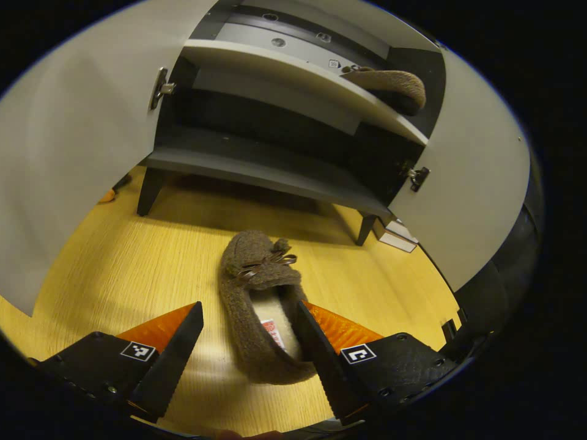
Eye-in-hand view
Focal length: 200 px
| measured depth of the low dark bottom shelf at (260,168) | 29 cm. |
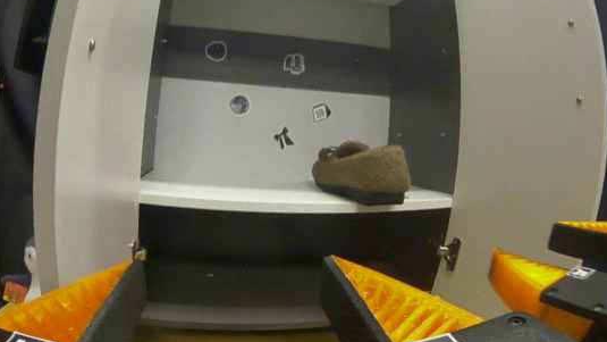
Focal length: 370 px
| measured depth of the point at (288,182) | 81 cm. |
